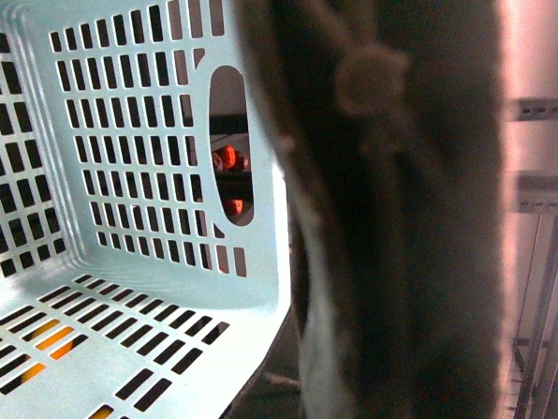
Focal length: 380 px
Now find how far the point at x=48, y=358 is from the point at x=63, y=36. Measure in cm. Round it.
around 23 cm
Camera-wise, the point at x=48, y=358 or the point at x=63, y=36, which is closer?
the point at x=48, y=358
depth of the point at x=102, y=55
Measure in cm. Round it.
around 28 cm
